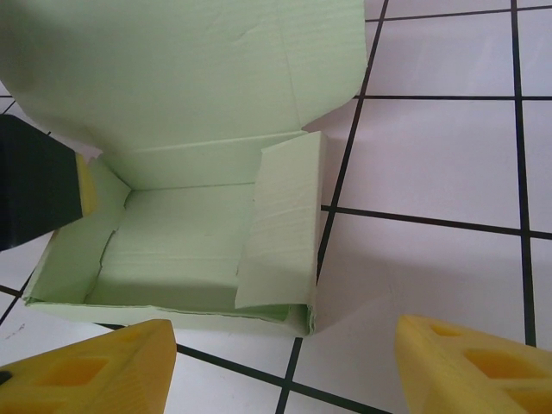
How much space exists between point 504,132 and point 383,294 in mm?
129

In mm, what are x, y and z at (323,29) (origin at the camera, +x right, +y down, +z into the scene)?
(21, -80, 150)

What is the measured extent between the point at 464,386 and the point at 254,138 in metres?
0.165

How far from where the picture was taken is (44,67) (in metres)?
0.186

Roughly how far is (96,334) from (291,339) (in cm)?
12.0

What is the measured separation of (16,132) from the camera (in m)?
0.148

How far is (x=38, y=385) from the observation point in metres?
0.062

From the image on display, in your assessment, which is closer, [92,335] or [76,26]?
[76,26]

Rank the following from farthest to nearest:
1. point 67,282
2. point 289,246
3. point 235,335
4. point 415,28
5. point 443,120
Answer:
point 415,28, point 443,120, point 67,282, point 235,335, point 289,246

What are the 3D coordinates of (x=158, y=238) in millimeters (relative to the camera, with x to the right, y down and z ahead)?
(-80, 19, 231)

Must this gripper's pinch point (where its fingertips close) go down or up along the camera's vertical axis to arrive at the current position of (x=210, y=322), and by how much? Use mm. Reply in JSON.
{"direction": "down", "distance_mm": 21}

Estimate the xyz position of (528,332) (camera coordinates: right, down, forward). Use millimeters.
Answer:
(112, 54, 149)

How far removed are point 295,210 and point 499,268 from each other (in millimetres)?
105

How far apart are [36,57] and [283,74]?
0.134 metres

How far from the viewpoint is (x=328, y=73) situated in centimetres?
16.5

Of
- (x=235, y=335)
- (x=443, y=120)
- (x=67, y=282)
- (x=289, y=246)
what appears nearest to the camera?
(x=289, y=246)

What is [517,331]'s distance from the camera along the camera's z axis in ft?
0.493

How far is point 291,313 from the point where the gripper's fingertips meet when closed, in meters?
0.055

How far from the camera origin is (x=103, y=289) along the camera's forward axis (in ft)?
0.720

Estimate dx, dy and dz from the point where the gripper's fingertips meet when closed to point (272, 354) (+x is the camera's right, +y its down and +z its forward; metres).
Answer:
(-0.004, 0.038, 0.079)

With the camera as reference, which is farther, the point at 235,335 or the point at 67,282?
the point at 67,282

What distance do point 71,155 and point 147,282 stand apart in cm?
8.7

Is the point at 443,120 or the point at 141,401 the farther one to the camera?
the point at 443,120

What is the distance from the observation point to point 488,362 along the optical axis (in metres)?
0.070

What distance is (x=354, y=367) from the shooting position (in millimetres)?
159

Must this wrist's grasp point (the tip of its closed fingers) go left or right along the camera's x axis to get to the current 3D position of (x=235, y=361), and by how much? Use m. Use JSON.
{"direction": "left", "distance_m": 0.023}

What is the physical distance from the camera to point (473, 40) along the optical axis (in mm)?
257
